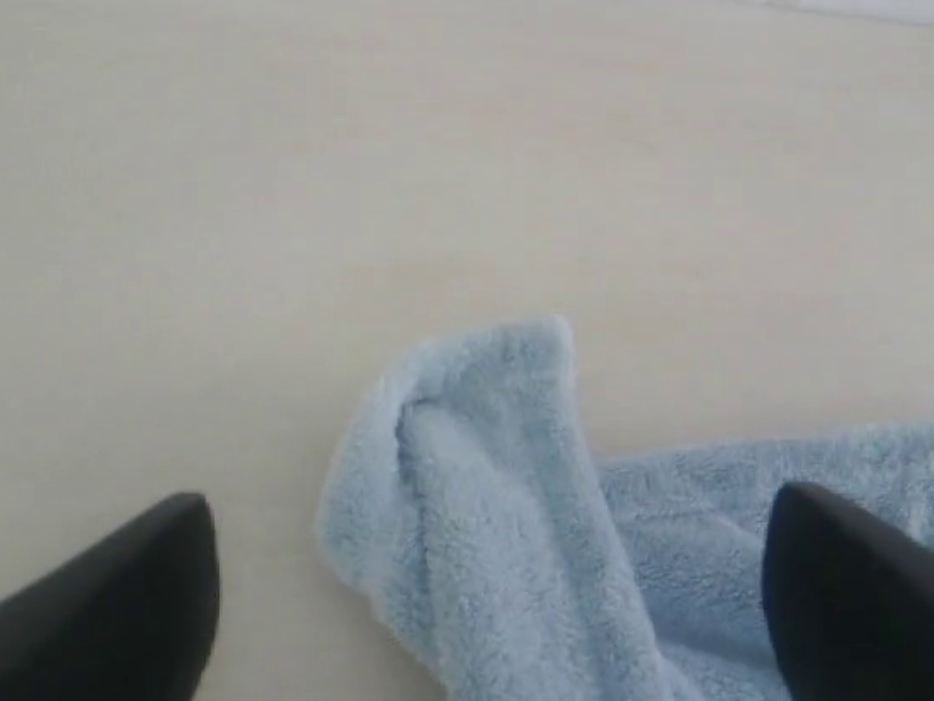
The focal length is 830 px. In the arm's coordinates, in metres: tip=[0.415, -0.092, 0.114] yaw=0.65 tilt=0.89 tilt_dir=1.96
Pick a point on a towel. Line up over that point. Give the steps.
Towel: pixel (574, 591)
Where the gripper would land: (355, 690)
Gap right in the image: about 0.064 m
Gap up in the image: about 0.030 m
Image right, in the arm's axes = (cos(yaw), sin(yaw)) = (cos(0.65), sin(0.65)) = (0.796, 0.605)
Image up, in the arm's axes = (-sin(yaw), cos(yaw)) = (-0.605, 0.796)
Move = gap right * image right + gap up * image up = 0.064 * (0.796, 0.605) + 0.030 * (-0.605, 0.796) = (0.033, 0.063) m
Target = tip + move = (0.415, -0.092) + (0.033, 0.063) = (0.448, -0.029) m
Distance to move = sqrt(0.033^2 + 0.063^2) = 0.071 m
Already lined up (within 0.02 m)? 0.071 >= 0.02, so no
